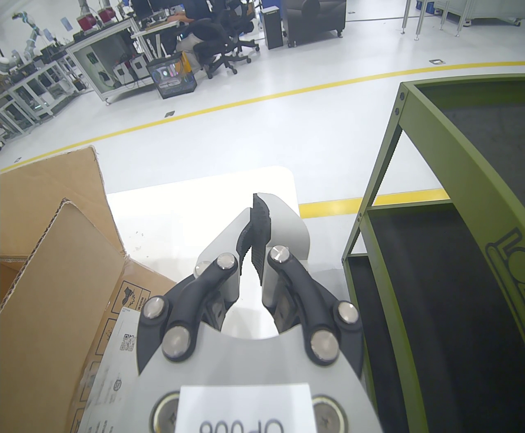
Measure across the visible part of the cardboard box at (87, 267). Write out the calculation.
Actual span ≈ 23.7 cm
Endpoints: (87, 148), (87, 400)
Apparent span = 400 - 148 = 252 px
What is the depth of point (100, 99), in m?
3.296
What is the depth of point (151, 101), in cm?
266.3
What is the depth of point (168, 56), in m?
2.433
